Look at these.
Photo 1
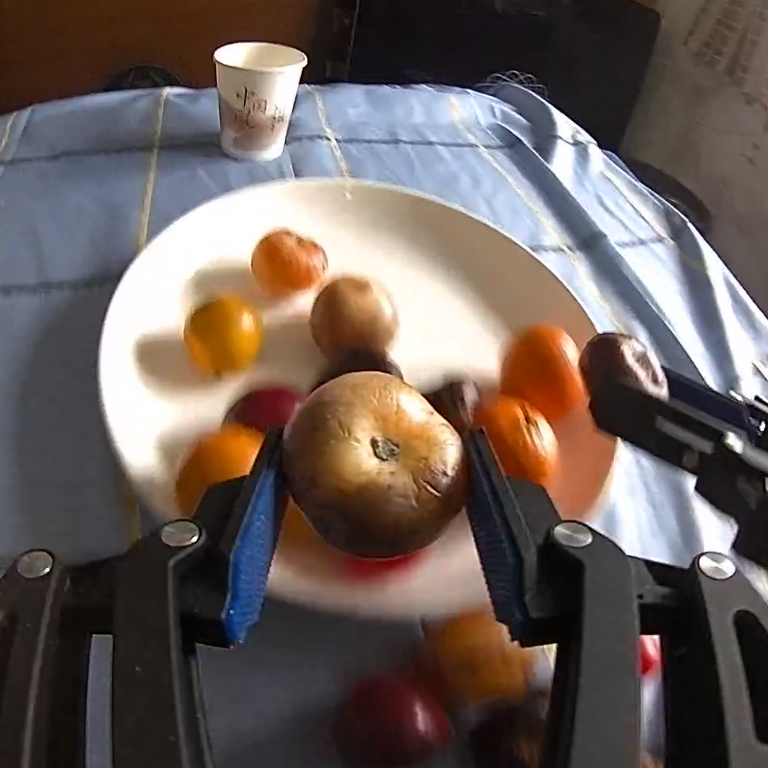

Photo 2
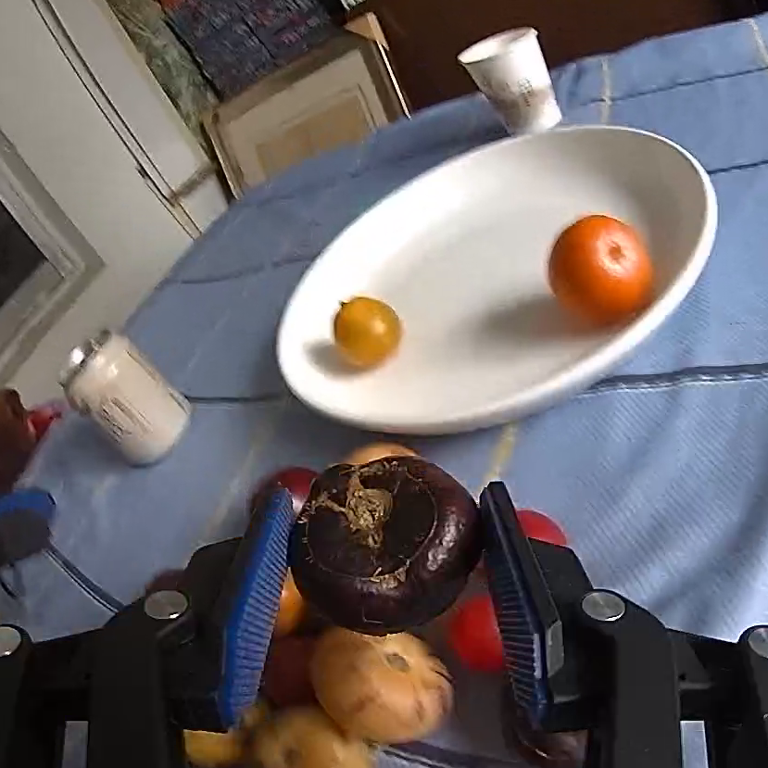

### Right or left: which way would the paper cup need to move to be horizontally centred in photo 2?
Left

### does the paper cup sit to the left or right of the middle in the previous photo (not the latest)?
Left

